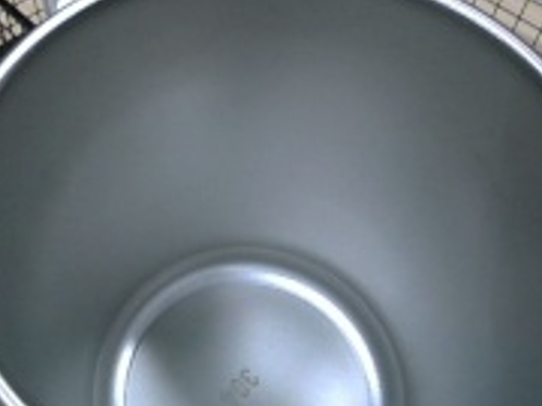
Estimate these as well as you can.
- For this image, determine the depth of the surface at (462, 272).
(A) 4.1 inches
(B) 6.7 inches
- A
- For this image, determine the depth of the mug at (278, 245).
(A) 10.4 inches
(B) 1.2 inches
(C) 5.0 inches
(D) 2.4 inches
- C
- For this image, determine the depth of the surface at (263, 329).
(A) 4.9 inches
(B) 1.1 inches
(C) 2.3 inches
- A
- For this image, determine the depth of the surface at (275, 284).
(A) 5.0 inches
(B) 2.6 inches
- A
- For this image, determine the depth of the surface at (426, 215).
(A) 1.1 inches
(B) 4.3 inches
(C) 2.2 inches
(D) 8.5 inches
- B
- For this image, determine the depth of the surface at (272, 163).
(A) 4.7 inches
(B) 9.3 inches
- A
